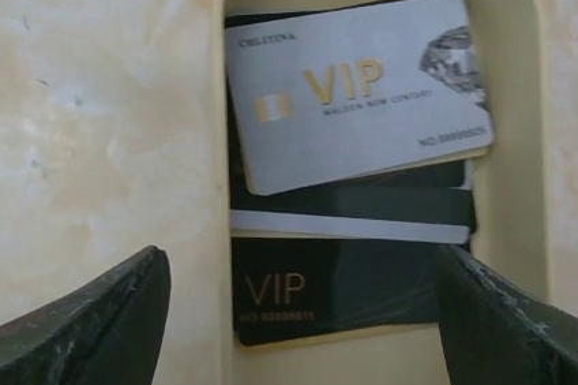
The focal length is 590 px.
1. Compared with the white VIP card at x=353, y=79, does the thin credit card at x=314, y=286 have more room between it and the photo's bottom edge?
no
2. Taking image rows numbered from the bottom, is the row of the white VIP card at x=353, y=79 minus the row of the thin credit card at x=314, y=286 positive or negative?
positive
